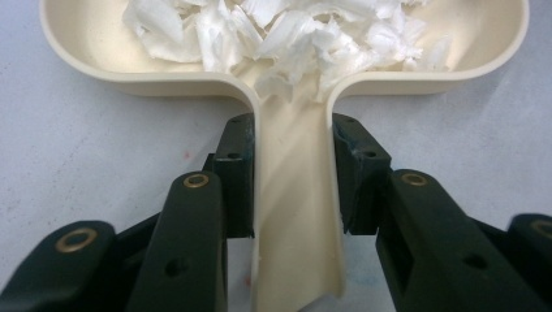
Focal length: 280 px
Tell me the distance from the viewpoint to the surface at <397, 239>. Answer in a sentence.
The z-distance from the camera to the surface at <397, 239> is 6.8 cm.
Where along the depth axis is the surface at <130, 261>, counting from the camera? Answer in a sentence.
Looking through the camera, the surface at <130, 261> is about 6.2 cm away.
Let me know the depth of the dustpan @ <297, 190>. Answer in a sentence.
The dustpan @ <297, 190> lies at roughly 9.4 cm from the camera.
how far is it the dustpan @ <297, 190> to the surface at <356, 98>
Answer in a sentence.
The vector from the dustpan @ <297, 190> to the surface at <356, 98> has a length of 4.7 cm.
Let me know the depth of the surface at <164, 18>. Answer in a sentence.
From the lens, the surface at <164, 18> is about 10.3 cm away.
